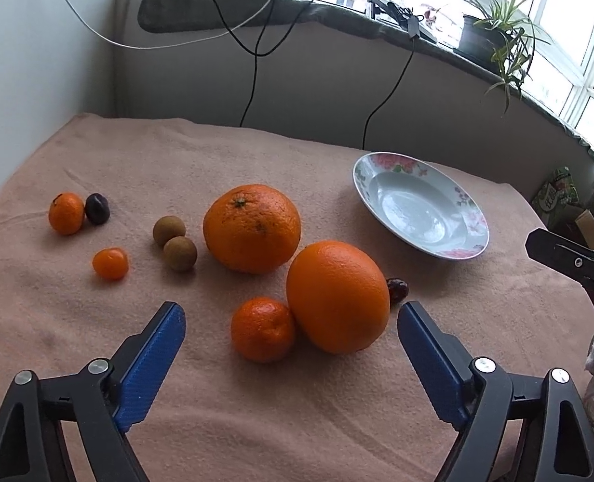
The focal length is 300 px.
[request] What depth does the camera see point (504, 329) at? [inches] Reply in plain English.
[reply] Point (504, 329) appears at a camera distance of 9.2 inches.
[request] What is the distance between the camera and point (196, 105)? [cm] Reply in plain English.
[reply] Measured from the camera, point (196, 105) is 46.9 centimetres away.
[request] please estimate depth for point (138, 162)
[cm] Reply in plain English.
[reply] Point (138, 162) lies at roughly 28.4 centimetres from the camera.
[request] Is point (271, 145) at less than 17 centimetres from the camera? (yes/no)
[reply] No.
